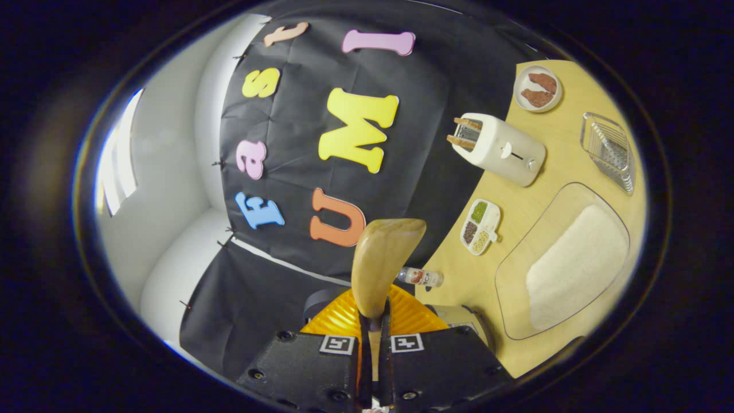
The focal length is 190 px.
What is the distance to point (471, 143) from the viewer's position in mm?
349

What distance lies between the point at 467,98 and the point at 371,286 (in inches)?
29.66

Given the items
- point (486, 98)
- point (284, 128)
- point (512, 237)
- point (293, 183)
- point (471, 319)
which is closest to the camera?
point (471, 319)

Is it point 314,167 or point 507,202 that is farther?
point 314,167

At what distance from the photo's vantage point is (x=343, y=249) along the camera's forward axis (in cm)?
97.8

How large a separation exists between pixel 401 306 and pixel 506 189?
496 millimetres

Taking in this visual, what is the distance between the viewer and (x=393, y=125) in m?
0.636

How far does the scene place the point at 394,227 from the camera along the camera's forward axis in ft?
0.285

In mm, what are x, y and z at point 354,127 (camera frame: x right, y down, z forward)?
(-61, -380, 672)

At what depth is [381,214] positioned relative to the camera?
2.715 feet

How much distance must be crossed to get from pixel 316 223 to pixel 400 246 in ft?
2.979

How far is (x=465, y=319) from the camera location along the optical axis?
0.277m

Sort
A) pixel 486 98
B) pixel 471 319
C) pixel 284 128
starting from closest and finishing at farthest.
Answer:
pixel 471 319 < pixel 486 98 < pixel 284 128

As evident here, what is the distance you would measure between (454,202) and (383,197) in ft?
1.005

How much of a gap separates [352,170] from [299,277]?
739 mm

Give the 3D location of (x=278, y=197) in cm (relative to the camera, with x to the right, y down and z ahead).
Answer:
(-49.2, -8.3, 91.3)

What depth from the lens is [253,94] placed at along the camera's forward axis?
0.634m

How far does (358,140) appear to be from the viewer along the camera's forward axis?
0.699 m

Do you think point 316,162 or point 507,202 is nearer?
point 507,202

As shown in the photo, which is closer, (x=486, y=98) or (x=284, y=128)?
(x=486, y=98)

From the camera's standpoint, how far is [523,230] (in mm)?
309

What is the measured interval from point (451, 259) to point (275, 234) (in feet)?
3.284

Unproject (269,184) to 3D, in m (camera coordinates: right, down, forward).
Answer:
(-0.542, -0.160, 0.887)
